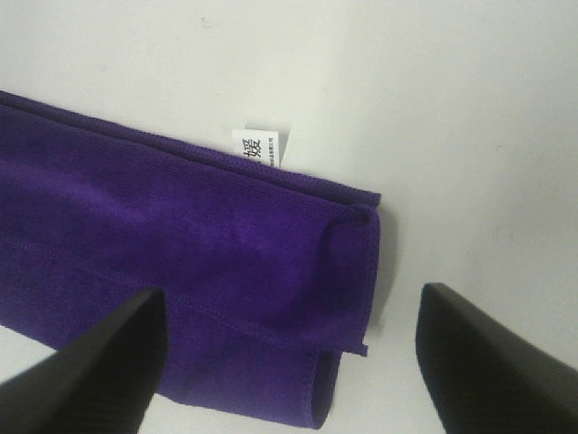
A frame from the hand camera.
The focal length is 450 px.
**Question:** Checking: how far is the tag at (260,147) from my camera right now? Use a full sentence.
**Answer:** The range from the camera to the tag at (260,147) is 23.5cm.

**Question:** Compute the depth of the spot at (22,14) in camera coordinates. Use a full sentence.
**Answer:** The spot at (22,14) has a depth from the camera of 25.3cm.

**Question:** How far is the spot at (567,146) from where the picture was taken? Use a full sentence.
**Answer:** The distance from the camera to the spot at (567,146) comes out to 20.9cm.

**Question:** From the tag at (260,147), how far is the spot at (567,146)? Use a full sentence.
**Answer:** Taking depth into account, the tag at (260,147) and the spot at (567,146) are 14.5cm apart.

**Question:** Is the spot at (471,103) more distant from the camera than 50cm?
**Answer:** no

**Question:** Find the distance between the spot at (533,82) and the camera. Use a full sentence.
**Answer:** The camera sees the spot at (533,82) at a depth of 21.3cm.

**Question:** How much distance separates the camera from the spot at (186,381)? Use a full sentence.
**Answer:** The range from the camera to the spot at (186,381) is 22.2cm.

